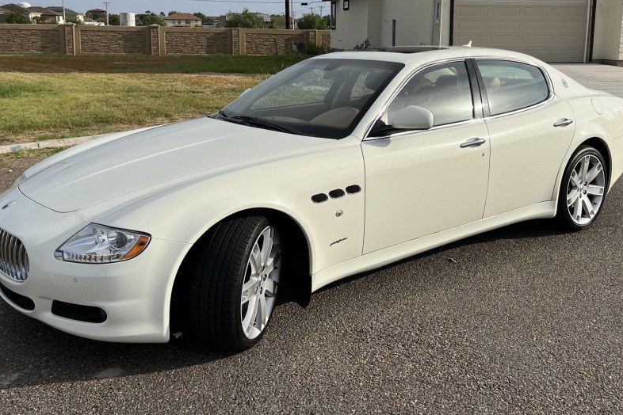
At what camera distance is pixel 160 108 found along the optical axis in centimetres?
1243

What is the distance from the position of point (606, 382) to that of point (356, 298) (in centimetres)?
151

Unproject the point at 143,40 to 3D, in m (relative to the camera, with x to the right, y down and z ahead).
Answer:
(-11.82, -11.70, 44.52)

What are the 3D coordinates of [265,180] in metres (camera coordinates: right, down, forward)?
(-0.24, -0.14, 3.36)

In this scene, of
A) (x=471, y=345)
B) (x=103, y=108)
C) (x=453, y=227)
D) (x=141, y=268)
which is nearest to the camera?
(x=141, y=268)

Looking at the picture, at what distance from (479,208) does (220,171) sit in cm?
198

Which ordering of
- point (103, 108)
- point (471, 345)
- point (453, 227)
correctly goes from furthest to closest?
point (103, 108), point (453, 227), point (471, 345)

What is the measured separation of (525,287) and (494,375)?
122cm

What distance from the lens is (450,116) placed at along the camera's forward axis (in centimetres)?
435

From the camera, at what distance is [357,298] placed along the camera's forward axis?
409 cm

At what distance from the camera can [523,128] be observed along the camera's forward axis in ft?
15.3

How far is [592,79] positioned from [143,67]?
17.6 meters

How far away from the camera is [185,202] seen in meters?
3.12

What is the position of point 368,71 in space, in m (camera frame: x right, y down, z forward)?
(0.39, -0.94, 4.42)

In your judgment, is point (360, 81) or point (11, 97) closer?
point (360, 81)

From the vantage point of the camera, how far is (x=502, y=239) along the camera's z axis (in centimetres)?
519

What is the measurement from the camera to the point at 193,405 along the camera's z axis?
2.92 metres

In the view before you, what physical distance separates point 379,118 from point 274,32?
143 feet

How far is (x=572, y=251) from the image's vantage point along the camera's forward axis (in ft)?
16.2

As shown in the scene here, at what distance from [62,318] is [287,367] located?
1124mm

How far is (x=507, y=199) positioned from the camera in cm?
465
